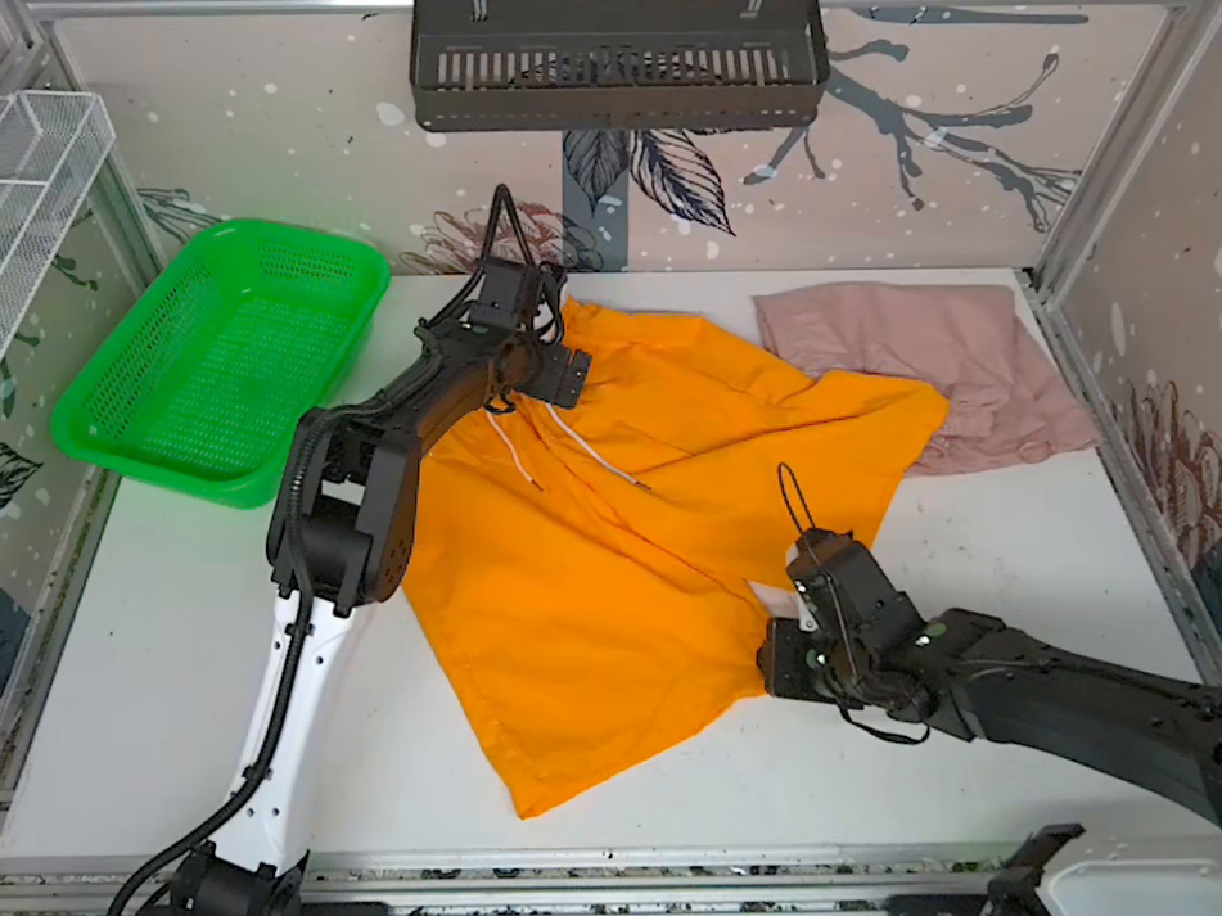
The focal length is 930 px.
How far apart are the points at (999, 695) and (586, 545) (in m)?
0.445
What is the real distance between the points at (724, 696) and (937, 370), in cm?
47.4
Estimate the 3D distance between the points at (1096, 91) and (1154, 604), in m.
0.566
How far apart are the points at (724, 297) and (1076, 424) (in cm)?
43.4
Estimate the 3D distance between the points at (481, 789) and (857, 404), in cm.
55.3
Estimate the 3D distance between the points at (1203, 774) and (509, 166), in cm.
89.8
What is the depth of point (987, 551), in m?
0.995
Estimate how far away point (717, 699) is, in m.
0.871
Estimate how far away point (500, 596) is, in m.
0.933
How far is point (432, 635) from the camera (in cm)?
91.4
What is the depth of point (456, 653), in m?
0.902
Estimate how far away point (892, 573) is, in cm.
96.0
